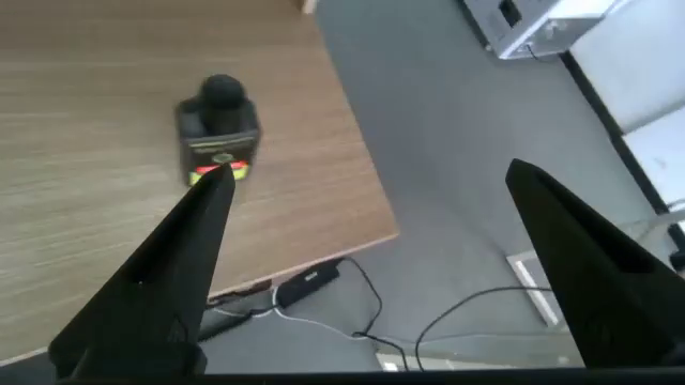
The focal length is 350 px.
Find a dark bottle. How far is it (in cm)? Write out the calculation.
Pixel: (215, 129)
Edge pixels: (178, 132), (260, 124)
Size in the image = √((260 − 178)² + (132 − 124)²) = 82 px
Real size ≈ 6.1 cm
Depth = focal length × real size ÷ size in the image = 350 × 6.1 ÷ 82 = 26.0 cm
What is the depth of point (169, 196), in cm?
33.4
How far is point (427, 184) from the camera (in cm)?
145.2
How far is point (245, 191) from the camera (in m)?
0.366
